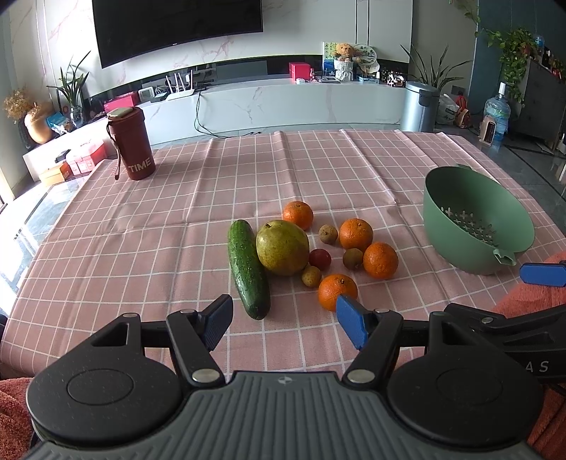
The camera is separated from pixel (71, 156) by 140.5 cm.
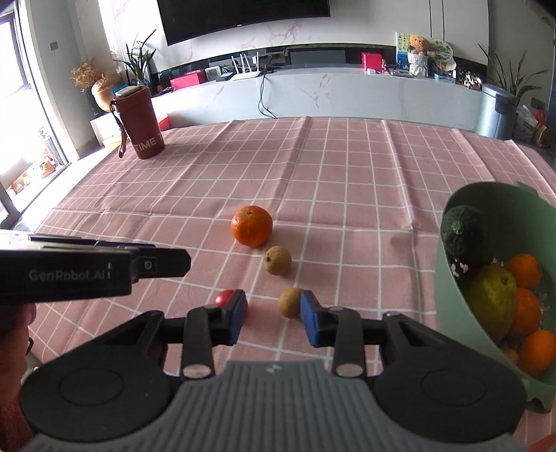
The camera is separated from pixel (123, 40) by 147.3 cm.
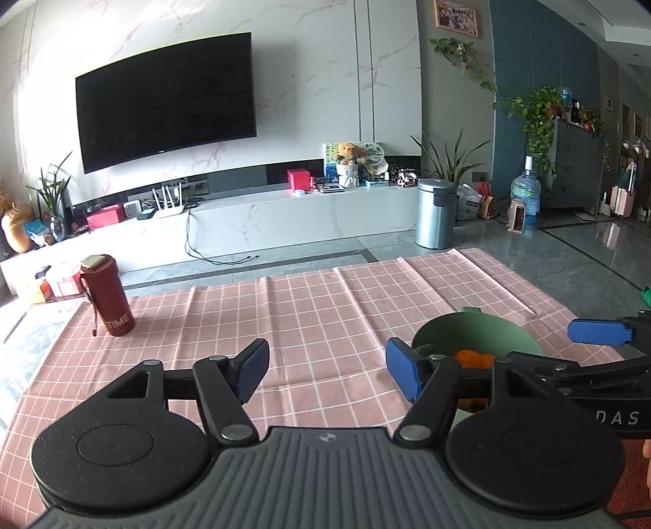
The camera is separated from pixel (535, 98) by 188.6 cm.
